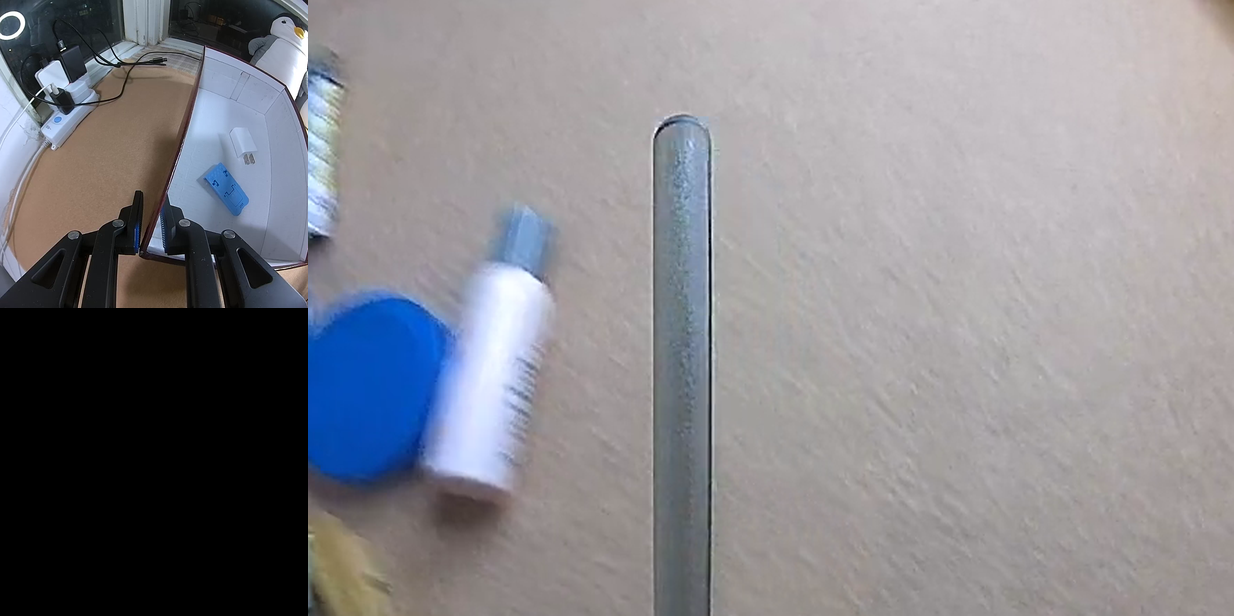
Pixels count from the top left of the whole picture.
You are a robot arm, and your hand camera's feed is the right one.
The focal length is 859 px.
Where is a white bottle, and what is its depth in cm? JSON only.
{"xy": [492, 374], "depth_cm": 19.4}
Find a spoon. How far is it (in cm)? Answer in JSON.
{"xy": [684, 360], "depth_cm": 12.4}
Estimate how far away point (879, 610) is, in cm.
17.8
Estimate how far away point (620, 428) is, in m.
0.203
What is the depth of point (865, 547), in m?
0.183
